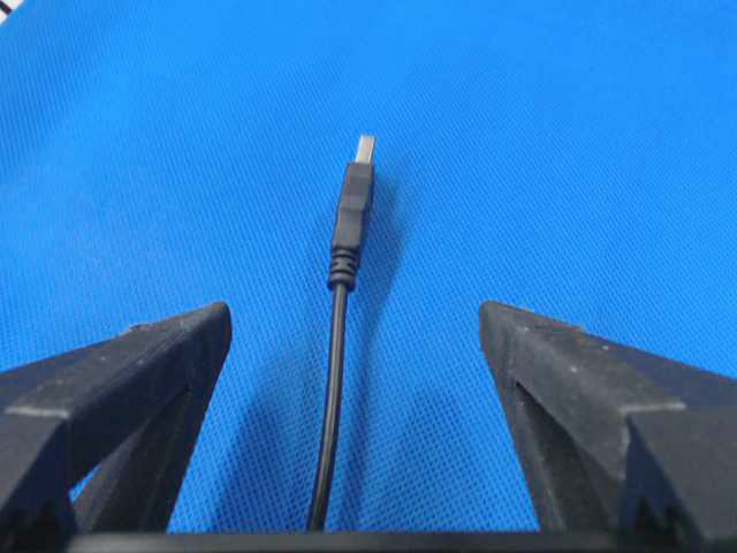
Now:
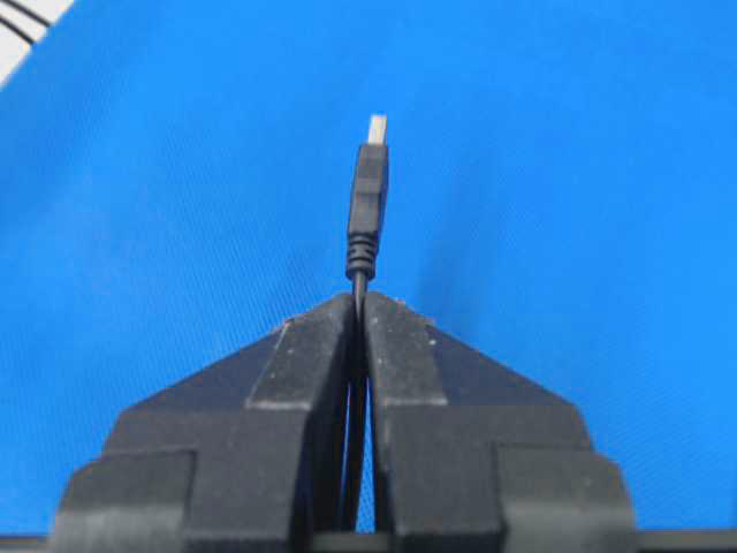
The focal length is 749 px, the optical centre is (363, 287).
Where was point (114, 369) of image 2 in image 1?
[75, 340]
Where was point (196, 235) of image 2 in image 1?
[166, 202]
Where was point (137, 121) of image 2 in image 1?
[105, 90]
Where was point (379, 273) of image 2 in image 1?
hidden
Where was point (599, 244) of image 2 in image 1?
[596, 204]
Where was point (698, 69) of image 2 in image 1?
[694, 30]
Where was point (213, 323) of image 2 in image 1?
[183, 291]
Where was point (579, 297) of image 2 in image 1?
[577, 258]
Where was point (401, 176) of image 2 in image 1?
[384, 140]
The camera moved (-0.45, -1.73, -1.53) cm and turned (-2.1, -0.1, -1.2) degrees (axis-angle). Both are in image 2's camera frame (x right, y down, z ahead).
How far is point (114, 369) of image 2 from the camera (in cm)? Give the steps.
Same point in image 1: (75, 340)
Lens distortion: small
Without the rotation = (75, 340) rotated by (2.1, 0.1, 1.2) degrees = (76, 306)
Shift in y = 306 − 369 = -63 px
Pixels from centre = 306 − 287 = 19 px
Depth = (focal length × move down − pixels from centre × move ahead) ÷ shift = (749 × (-1.73) − 19 × (-1.53)) ÷ (-63) = (-1295.77 − (-29.07)) ÷ (-63) = -1266.7 ÷ (-63) = 20.1 cm
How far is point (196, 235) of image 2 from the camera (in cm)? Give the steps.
Same point in image 1: (166, 202)
Lens distortion: small
Without the rotation = (166, 202) rotated by (2.1, 0.1, 1.2) degrees = (169, 170)
Shift in y = 170 − 235 = -65 px
Pixels from centre = 170 − 287 = -117 px
Depth = (focal length × move down − pixels from centre × move ahead) ÷ shift = (749 × (-1.73) − (-117) × (-1.53)) ÷ (-65) = (-1295.77 − 179.01) ÷ (-65) = -1474.78 ÷ (-65) = 22.7 cm
